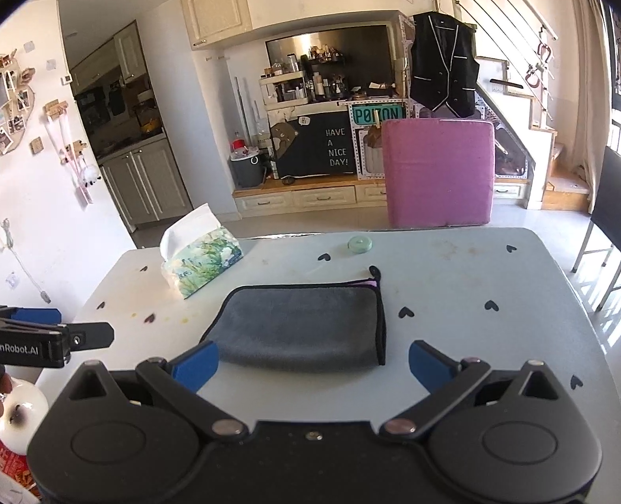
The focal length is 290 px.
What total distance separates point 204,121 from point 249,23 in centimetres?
81.6

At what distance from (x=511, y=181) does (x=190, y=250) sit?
7.519 feet

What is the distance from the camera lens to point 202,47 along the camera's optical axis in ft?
5.330

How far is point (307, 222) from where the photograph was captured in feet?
7.184

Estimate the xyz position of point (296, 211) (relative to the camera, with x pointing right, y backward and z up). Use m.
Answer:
(-0.108, -2.326, 0.324)

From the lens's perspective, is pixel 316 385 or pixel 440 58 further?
pixel 440 58

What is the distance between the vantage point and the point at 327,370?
1.329ft

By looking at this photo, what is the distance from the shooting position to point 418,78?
4.994 feet

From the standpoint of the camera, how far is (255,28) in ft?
4.889

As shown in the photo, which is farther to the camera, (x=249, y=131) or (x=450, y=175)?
(x=249, y=131)

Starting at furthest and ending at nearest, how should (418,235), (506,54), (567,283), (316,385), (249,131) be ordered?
(249,131) > (506,54) > (418,235) > (567,283) > (316,385)

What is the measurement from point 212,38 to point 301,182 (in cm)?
131.8

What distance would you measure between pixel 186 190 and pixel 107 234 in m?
1.312

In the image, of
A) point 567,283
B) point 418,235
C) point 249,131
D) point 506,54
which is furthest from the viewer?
point 249,131

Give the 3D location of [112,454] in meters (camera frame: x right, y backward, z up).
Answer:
(-0.040, -0.037, -0.039)

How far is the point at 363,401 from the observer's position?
1.165 feet

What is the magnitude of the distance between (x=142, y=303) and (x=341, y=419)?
52.3 cm

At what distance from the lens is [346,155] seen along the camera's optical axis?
6.749 ft

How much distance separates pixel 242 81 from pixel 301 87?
662mm

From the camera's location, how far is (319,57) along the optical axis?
66.63 inches

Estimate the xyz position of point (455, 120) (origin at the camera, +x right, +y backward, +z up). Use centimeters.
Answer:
(88.5, -152.9, 83.0)

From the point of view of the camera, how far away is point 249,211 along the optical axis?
2400mm
